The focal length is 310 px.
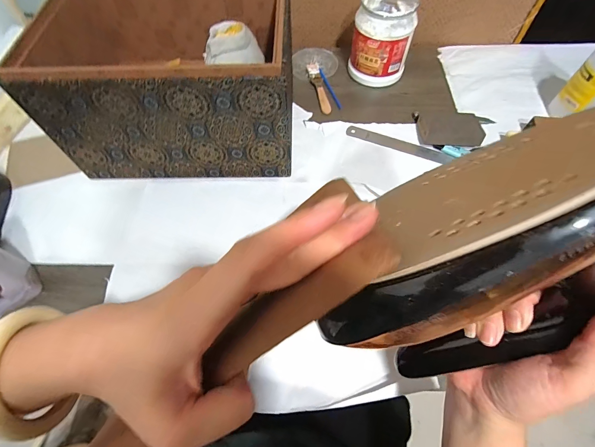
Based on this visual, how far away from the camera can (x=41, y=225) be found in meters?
0.519

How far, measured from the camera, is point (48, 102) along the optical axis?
15.90 inches

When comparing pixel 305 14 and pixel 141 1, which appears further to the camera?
pixel 305 14

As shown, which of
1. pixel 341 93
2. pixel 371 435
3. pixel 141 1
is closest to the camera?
pixel 371 435

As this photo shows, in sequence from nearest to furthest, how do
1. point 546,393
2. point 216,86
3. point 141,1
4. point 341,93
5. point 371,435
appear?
point 546,393
point 216,86
point 371,435
point 141,1
point 341,93

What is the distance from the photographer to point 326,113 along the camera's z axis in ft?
2.036

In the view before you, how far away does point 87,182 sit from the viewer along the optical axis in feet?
1.940

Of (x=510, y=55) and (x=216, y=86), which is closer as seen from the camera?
(x=216, y=86)

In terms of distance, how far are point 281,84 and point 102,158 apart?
31.5 cm

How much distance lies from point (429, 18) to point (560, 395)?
2.489 feet

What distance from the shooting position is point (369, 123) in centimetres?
60.9

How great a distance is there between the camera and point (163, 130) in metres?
0.449

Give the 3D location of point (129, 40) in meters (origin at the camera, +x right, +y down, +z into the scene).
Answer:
(-0.307, -0.334, 0.573)

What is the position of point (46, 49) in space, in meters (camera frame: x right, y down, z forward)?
(-0.352, -0.244, 0.440)

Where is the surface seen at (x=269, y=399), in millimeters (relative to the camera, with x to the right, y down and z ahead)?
(-34, 209, 373)

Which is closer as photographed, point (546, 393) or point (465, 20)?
point (546, 393)

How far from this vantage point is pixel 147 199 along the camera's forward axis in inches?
21.11

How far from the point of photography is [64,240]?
0.539m

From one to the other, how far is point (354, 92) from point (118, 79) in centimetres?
44.7

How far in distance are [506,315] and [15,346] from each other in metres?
0.313

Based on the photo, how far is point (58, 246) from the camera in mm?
526

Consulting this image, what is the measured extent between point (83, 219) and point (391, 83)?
662 millimetres

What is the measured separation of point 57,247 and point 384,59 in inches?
27.43
